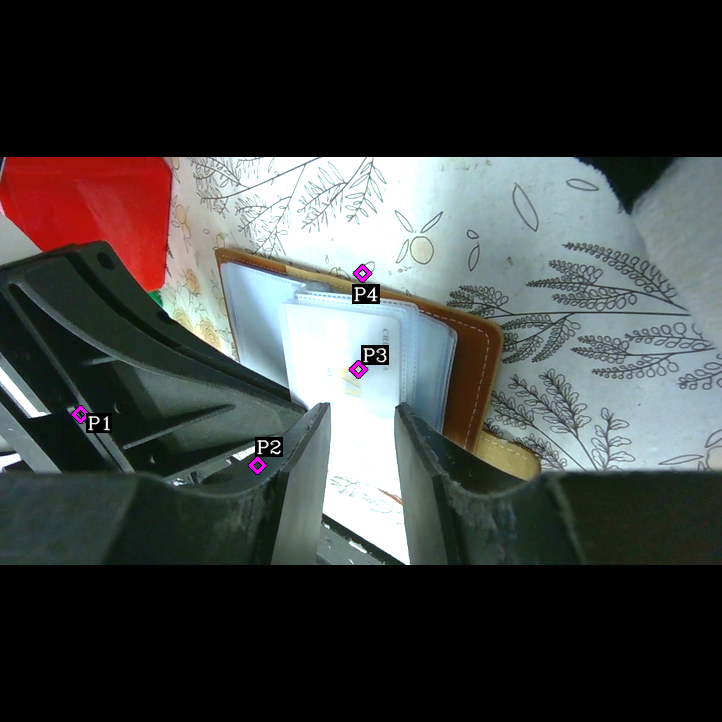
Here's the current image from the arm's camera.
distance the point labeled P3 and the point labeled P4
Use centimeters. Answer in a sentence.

It's about 3.9 cm.

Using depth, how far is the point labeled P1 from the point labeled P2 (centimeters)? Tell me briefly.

Somewhere around 10.9 cm.

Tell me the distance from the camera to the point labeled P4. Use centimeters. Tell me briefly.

14.3 cm or so.

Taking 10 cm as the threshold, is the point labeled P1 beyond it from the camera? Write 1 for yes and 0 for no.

1

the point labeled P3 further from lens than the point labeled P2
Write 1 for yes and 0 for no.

1

